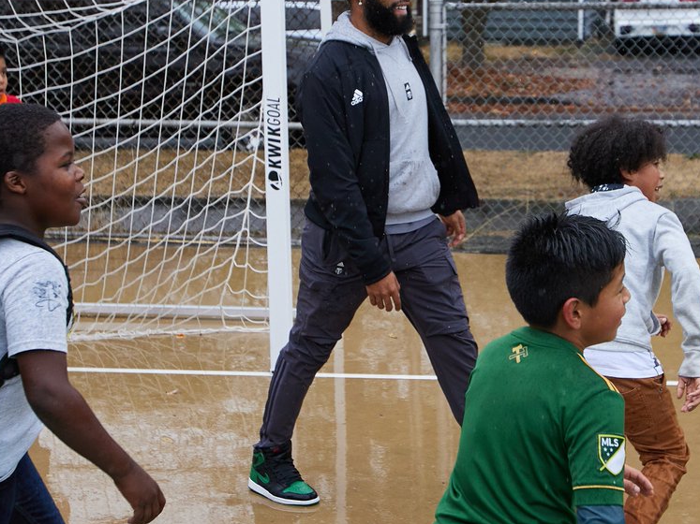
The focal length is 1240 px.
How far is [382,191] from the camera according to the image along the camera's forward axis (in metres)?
4.21

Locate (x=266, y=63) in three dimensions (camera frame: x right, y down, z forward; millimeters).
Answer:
(-355, -848, 5272)

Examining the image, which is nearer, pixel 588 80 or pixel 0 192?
pixel 0 192

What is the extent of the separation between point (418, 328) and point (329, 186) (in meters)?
0.64

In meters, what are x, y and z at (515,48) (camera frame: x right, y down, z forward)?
(1.98, -2.56, 14.94)

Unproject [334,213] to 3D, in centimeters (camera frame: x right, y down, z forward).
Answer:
(-5, -16, 411)

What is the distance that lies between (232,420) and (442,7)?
4.11 meters

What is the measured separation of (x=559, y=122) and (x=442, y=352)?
5.13 m

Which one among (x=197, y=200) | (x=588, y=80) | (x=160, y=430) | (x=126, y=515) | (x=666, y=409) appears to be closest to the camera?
(x=666, y=409)

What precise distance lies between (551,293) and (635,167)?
1253 mm

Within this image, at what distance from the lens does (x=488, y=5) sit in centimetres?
842

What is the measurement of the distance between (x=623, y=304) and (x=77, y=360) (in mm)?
4366

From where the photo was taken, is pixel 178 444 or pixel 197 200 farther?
pixel 197 200

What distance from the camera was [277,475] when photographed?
455cm

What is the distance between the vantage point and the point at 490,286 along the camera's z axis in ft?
25.7

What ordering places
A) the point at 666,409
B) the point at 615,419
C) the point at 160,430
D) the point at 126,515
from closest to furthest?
the point at 615,419
the point at 666,409
the point at 126,515
the point at 160,430

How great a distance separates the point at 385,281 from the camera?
411cm

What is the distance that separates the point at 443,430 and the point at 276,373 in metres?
1.11

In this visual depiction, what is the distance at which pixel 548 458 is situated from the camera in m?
2.41

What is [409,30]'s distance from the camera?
4.32 metres

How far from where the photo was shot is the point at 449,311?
427 cm

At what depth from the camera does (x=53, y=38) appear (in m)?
11.4
